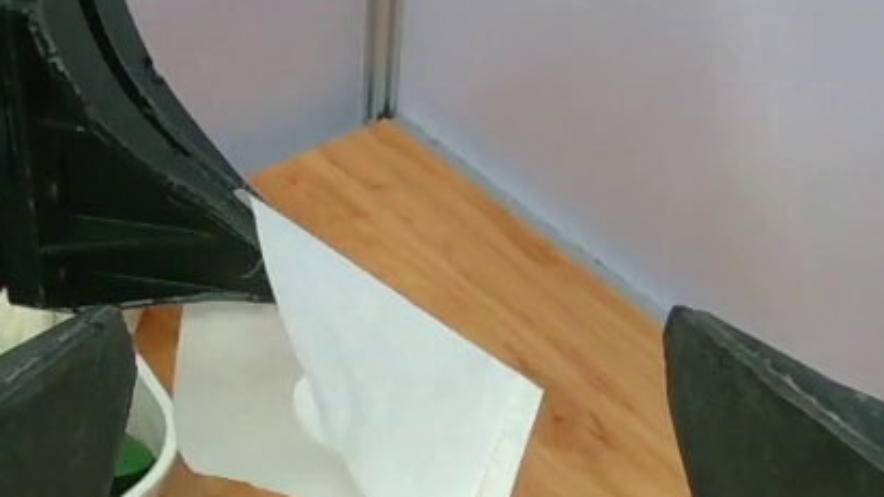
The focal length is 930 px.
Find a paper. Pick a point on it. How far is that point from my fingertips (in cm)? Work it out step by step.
Where the fingertips would meet: at (371, 326), depth ≈ 14.9 cm
Paper: at (351, 412), depth ≈ 23.8 cm
Forward = object depth − fingertip depth = 23.8 − 14.9 = 8.9 cm
Right of the fingertips ≈ -0.9 cm
Down from the fingertips ≈ 3.3 cm
Total distance = √(forward² + right² + down²) = √(8.9² + (-0.9)² + 3.3²) = 9.5 cm
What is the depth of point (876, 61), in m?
0.636
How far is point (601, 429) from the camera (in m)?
0.755
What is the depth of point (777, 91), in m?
0.703
